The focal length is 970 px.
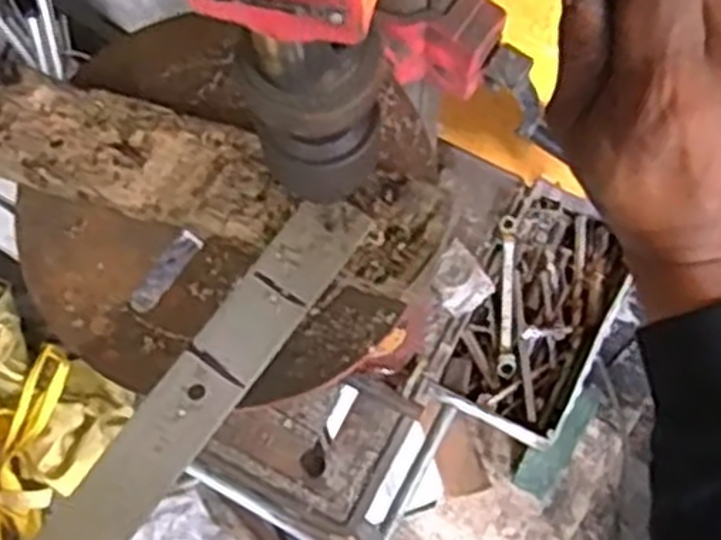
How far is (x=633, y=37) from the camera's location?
0.308 m

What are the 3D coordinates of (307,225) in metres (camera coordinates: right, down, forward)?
(-0.029, -0.025, 0.536)

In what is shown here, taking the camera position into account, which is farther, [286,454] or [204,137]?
[286,454]

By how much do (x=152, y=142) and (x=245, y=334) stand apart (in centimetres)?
12.8

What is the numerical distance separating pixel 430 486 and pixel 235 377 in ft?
2.679

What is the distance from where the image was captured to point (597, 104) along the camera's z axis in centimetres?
32.8

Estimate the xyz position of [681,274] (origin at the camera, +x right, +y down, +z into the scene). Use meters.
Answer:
(0.119, 0.002, 0.363)

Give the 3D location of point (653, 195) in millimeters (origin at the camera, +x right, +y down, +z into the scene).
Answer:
(102, -26, 341)

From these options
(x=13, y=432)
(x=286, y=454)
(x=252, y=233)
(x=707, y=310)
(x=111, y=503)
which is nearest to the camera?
(x=707, y=310)

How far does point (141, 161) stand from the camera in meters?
0.554

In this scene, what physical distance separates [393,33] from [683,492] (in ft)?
1.162

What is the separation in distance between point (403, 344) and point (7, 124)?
479 millimetres

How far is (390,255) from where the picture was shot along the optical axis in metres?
0.532

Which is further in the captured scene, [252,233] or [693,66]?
[252,233]

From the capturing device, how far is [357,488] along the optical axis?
91.5cm

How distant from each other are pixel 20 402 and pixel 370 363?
48.9 centimetres

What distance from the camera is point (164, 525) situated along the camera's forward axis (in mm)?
1314

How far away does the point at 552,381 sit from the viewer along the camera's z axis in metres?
0.972

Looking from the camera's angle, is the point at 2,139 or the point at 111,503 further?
the point at 2,139

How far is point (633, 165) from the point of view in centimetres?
32.7

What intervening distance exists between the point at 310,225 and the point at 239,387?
0.097m

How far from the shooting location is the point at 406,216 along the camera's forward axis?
0.537m

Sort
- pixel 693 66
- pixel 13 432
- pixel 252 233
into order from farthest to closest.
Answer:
pixel 13 432, pixel 252 233, pixel 693 66
